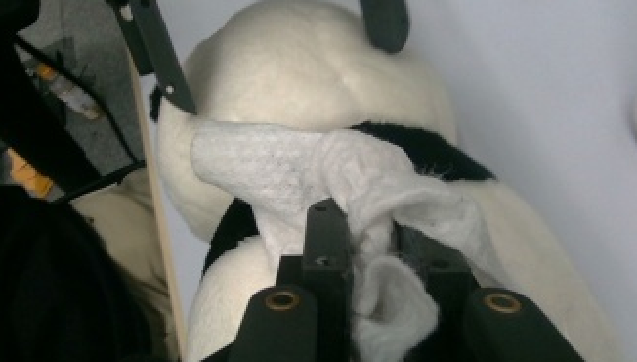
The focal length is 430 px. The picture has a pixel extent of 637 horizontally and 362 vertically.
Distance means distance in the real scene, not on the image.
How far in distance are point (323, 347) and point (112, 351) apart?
31.4cm

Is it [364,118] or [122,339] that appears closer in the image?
[364,118]

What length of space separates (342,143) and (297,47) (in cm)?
6.5

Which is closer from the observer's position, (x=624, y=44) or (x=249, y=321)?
(x=249, y=321)

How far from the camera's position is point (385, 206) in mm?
93

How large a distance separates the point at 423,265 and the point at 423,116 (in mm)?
102

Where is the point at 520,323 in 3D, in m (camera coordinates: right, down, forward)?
(0.031, 0.022, 0.063)

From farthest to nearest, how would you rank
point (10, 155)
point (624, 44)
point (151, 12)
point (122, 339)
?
point (10, 155)
point (122, 339)
point (624, 44)
point (151, 12)

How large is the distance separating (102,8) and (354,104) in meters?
1.55

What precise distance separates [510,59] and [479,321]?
26.4cm

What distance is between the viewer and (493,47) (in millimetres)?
291

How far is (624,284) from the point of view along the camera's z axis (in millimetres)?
216

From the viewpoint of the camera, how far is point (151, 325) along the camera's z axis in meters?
0.37

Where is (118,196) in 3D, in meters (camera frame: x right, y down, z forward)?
(-0.188, 0.015, 0.401)

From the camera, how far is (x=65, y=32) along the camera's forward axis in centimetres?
141.1

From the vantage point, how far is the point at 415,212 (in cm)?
9.4

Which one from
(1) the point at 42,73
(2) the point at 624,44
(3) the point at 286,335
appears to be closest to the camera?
(3) the point at 286,335

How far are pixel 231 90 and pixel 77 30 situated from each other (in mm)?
1520

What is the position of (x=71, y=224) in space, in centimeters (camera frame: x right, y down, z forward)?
(-22.3, 3.9, 38.3)

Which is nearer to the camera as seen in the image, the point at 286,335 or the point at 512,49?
the point at 286,335

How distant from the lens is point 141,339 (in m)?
0.35

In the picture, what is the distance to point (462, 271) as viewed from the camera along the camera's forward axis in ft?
0.25

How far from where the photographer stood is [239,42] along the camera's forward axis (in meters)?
0.17
